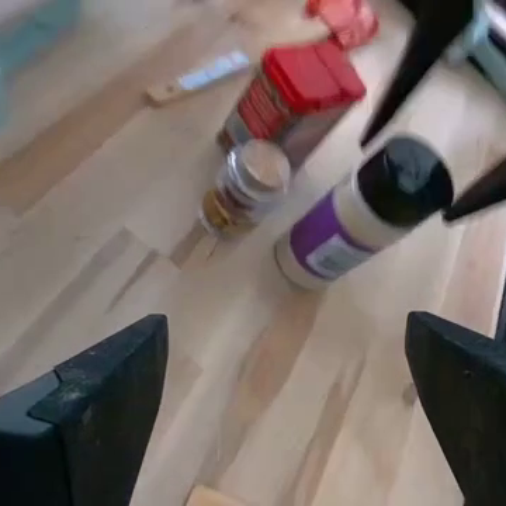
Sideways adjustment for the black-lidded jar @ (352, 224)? Something like 0.048 m to the right.
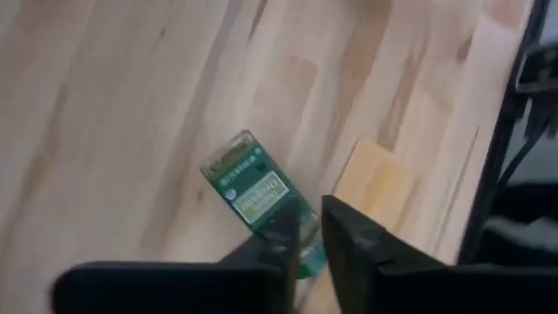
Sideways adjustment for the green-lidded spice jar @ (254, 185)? Something like 0.028 m to the left.
